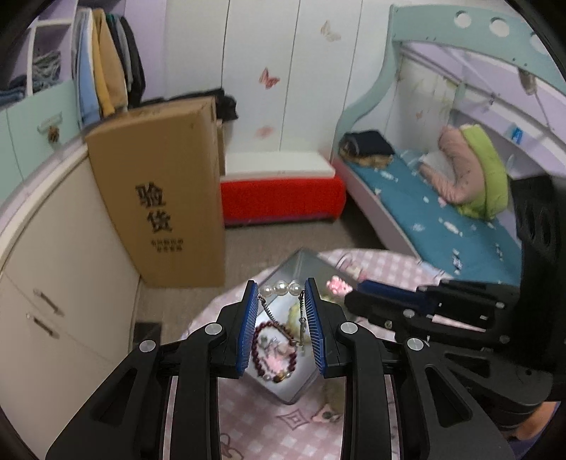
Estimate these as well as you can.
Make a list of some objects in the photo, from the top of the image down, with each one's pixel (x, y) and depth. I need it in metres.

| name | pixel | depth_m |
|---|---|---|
| folded dark clothing | [225, 104] | 0.931 |
| folded dark clothing | [368, 143] | 1.225 |
| large cardboard box | [155, 168] | 0.606 |
| clear plastic tray | [305, 264] | 0.250 |

